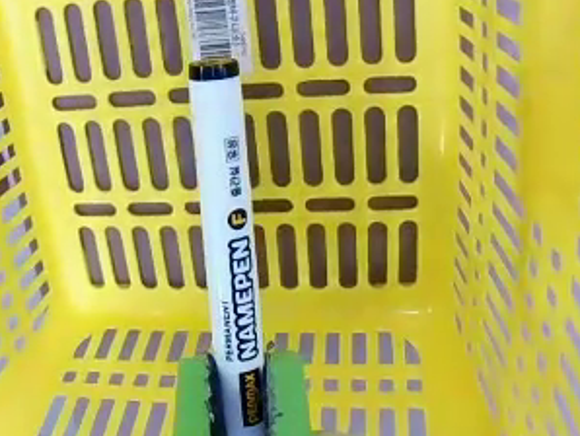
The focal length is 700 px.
For this image, determine the depth of the marker at x=224, y=238. Use a full sentence. Measured from the camera, the marker at x=224, y=238 is 5.3 inches away.
Give an estimate of the distance between the surface at x=547, y=131 and the marker at x=224, y=238. Use a full sentence. The distance separating the surface at x=547, y=131 and the marker at x=224, y=238 is roughly 4.2 inches.
How do the surface at x=547, y=131 and the surface at x=398, y=417 compare, which is closer to the camera? Use a full sentence. Looking at the surface at x=547, y=131 and the surface at x=398, y=417, what sits nearer the lens is the surface at x=547, y=131.
From where the camera stands, is the surface at x=518, y=0 or the surface at x=384, y=94 closer? Use a full sentence. The surface at x=518, y=0 and the surface at x=384, y=94 differ in depth, and the closer of them is the surface at x=518, y=0.
Would you say the surface at x=34, y=275 lies more than 7 inches from where the camera is? Yes
If I'm looking through this camera, how far away is the surface at x=300, y=131? Use a full sentence. From the viewpoint of this photo, the surface at x=300, y=131 is 12.0 inches away.
what depth is the surface at x=294, y=86 at
Use a full sentence. In camera coordinates, the surface at x=294, y=86 has a depth of 11.7 inches.
